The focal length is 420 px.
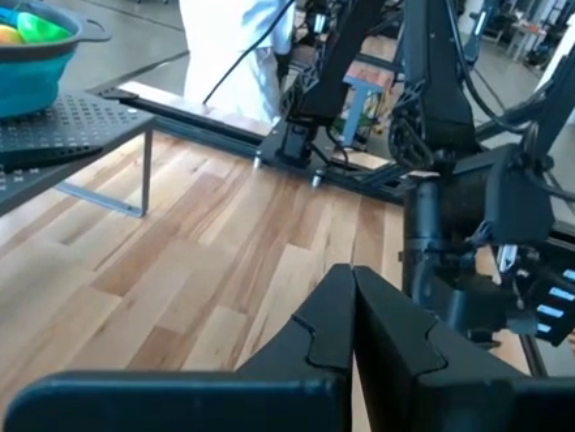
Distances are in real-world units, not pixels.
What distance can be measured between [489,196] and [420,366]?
0.932 ft

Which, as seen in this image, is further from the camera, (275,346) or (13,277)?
(13,277)

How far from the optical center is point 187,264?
494mm

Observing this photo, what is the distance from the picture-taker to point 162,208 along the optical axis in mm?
574

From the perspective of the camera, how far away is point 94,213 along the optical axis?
0.534 meters

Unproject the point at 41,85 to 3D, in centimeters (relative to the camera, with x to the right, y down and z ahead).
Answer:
(-22.3, -11.8, 39.3)

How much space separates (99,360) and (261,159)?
43.9 cm

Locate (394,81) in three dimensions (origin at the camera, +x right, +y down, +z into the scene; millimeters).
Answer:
(436, -547, 1698)

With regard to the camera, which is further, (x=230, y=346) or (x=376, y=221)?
(x=376, y=221)

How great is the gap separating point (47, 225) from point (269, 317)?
0.911 feet

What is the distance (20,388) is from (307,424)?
0.385 metres

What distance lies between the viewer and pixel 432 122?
377 millimetres

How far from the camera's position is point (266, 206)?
634mm

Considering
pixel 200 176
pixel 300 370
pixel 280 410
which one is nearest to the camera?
pixel 280 410

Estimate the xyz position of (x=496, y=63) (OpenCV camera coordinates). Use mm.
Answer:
(2572, -1882, 5053)

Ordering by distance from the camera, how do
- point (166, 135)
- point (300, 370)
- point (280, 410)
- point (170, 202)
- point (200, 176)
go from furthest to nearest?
point (166, 135), point (200, 176), point (170, 202), point (300, 370), point (280, 410)

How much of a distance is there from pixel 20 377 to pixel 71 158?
0.596 feet

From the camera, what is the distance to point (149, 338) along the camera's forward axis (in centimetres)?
39.9

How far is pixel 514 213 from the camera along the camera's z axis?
304 mm

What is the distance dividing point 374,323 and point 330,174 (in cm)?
66.0

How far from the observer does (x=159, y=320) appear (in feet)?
1.377

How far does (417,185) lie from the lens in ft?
1.245

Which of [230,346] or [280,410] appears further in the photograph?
[230,346]
